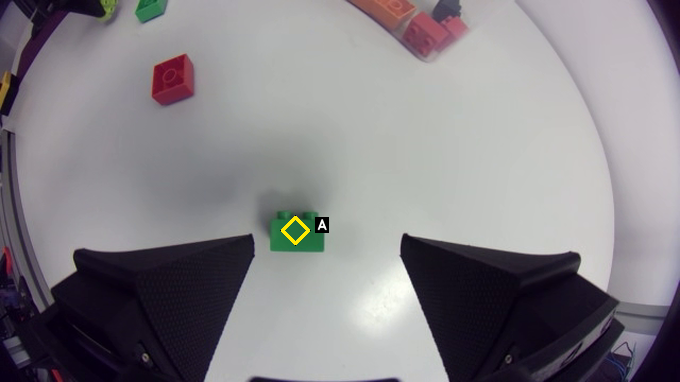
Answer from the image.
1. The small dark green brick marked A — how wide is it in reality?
2.1 cm
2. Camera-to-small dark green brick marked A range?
13.6 cm
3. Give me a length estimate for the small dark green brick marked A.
3.2 cm
